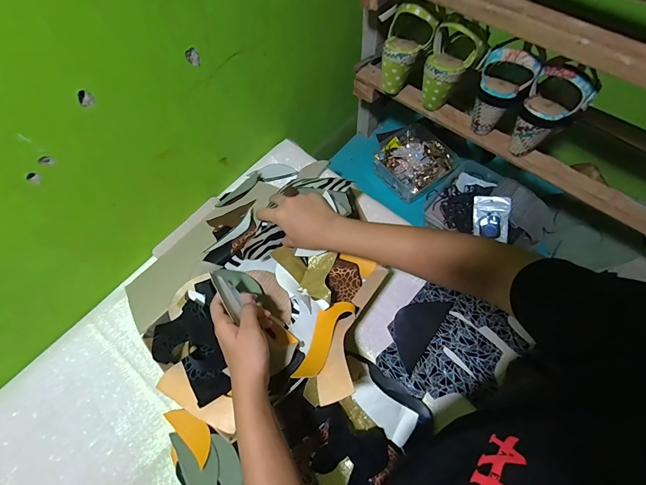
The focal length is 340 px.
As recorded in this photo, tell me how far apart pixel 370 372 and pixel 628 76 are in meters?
0.513

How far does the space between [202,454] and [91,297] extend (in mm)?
332

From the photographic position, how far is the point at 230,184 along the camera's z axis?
2.266 ft

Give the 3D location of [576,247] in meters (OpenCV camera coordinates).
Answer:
(0.551, 0.012, 0.730)

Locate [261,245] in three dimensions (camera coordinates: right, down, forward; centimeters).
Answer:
(-8.7, 0.5, 47.6)

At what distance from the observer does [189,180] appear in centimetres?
60.9

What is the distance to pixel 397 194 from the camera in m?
0.817

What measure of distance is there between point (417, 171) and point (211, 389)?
24.29 inches

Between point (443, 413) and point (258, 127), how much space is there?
23.74 inches

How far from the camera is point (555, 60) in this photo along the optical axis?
1.479 feet

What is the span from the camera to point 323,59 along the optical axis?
71.4 cm

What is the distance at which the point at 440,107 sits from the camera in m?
0.607

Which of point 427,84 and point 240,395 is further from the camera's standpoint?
point 427,84

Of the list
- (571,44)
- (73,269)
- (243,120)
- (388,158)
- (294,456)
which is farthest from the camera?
(388,158)

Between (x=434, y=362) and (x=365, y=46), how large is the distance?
0.624 metres

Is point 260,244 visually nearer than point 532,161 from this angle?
Yes

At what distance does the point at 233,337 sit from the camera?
0.373 metres

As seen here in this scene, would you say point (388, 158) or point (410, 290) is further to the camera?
point (388, 158)

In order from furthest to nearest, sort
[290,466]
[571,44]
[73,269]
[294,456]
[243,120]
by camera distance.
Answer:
[243,120]
[73,269]
[294,456]
[571,44]
[290,466]

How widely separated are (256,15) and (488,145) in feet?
1.432

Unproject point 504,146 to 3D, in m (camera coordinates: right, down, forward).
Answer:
(0.310, -0.164, 0.573)

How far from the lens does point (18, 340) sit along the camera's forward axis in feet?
1.764

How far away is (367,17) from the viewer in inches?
25.05
